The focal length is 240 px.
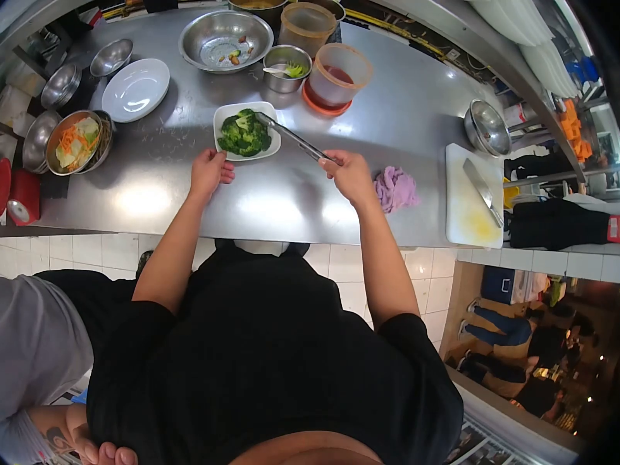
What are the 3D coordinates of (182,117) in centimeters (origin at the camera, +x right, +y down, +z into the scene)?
(-31.6, -29.4, 49.0)

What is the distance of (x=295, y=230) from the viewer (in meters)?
0.613

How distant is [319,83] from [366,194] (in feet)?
1.156

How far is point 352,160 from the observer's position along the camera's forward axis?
402 millimetres

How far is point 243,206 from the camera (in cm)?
54.2

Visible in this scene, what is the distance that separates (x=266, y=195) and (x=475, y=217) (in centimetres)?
74.3

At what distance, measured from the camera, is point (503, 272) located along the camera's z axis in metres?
1.948

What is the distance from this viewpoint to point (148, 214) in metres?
0.472

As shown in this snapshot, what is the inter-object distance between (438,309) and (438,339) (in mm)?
342

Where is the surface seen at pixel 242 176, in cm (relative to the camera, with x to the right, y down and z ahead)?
(-16.0, -13.5, 54.3)

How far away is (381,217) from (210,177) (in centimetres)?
33.2

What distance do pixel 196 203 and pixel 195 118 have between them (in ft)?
0.853

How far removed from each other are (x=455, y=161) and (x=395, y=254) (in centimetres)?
55.4

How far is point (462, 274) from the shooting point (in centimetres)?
202.2

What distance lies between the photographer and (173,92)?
47.8 centimetres

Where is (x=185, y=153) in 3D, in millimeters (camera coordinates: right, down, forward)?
(-295, -193, 494)

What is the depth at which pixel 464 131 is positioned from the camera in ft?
2.503

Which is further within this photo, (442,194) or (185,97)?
(442,194)

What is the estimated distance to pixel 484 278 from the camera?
224.6 centimetres

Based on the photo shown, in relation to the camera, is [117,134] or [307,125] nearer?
[117,134]
